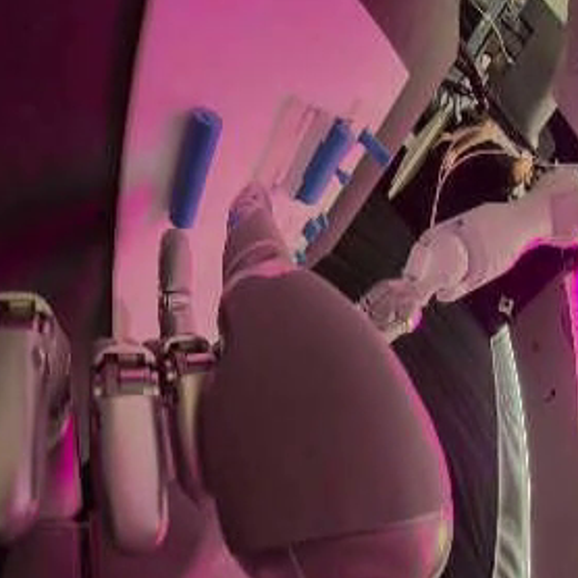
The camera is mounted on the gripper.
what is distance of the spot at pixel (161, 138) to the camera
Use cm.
The depth is 10.4 cm.
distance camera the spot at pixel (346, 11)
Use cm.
Roughly 14.9 cm.
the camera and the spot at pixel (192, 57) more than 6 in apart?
no
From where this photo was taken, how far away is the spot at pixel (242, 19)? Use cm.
I'd say 9.8 cm.
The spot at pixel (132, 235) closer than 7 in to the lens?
yes
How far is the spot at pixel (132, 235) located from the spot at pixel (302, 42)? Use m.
Straight line: 0.127 m.
